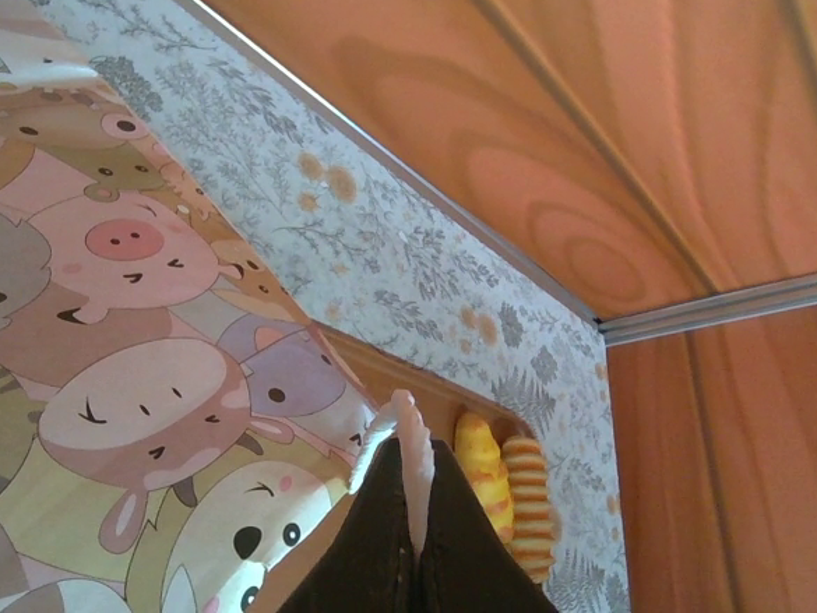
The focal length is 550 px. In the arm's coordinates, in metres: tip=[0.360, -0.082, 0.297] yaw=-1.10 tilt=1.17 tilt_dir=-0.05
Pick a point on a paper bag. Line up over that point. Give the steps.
Paper bag: at (124, 362)
Spot straight below the gripper: (146, 496)
Gap right in the image ≈ -0.009 m
Gap up in the image ≈ 0.040 m
Image right, in the arm's axes = (cos(yaw), sin(yaw)) = (cos(-1.10), sin(-1.10)) = (0.454, -0.891)
Image up, in the arm's axes = (-sin(yaw), cos(yaw)) = (0.891, 0.454)
Move = gap right × image right + gap up × image up = -0.009 × (0.454, -0.891) + 0.040 × (0.891, 0.454) = (0.032, 0.026) m
New position = tip + move = (0.360, -0.082) + (0.032, 0.026) = (0.392, -0.056) m
Distance to move = √(0.032² + 0.026²) = 0.041 m
Lined up to begin with (within 0.02 m)? 0.041 ≥ 0.02, so no
